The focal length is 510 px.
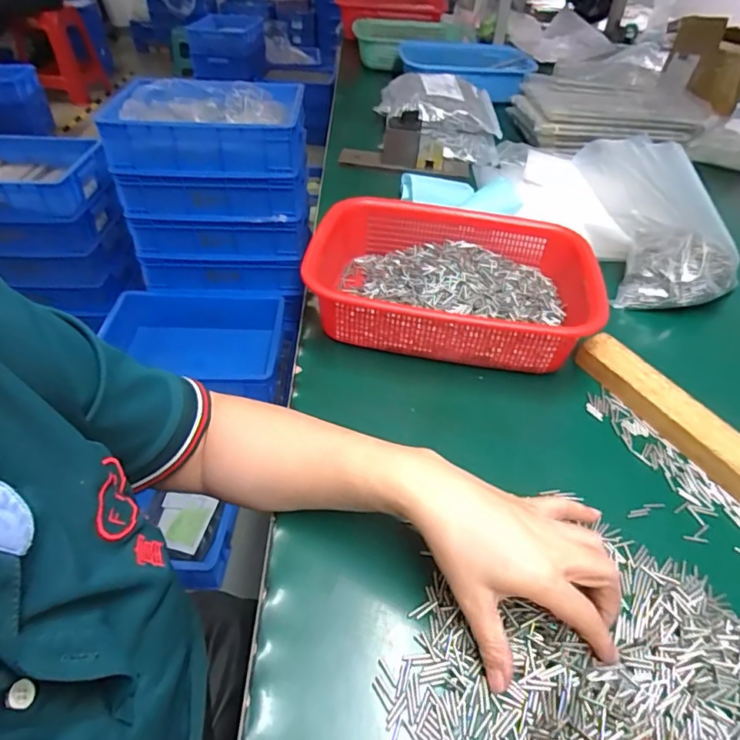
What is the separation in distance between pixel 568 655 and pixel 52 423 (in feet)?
1.045

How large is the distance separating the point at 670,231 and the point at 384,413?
0.399 metres

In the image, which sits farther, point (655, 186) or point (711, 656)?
point (655, 186)

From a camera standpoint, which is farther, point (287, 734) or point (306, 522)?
point (306, 522)

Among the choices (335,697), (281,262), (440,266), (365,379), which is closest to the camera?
(335,697)

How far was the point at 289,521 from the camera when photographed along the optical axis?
0.380 meters

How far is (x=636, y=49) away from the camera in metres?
1.246

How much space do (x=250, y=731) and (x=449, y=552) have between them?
14.7 centimetres

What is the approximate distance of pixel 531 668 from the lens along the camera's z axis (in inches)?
12.27

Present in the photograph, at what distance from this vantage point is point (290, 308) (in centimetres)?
134.0

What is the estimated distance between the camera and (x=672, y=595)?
1.145 ft

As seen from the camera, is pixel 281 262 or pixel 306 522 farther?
pixel 281 262

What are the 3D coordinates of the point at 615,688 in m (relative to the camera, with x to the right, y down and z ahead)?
(0.145, 0.189, 0.303)

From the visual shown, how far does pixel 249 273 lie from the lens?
1.272 m

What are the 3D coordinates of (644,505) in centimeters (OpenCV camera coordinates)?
(21.7, 10.7, 40.5)

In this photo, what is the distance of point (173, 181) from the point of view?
1.106 meters

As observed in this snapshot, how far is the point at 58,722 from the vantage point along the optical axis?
210mm

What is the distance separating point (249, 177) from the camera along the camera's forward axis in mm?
1105

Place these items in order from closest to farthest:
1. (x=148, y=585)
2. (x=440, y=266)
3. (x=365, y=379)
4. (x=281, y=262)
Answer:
(x=148, y=585) < (x=365, y=379) < (x=440, y=266) < (x=281, y=262)

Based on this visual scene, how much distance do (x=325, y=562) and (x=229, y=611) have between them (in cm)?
19.7

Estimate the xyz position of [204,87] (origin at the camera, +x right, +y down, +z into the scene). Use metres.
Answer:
(-0.385, -0.657, 1.190)

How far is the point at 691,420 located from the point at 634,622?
0.195 metres

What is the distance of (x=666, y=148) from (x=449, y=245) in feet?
0.776
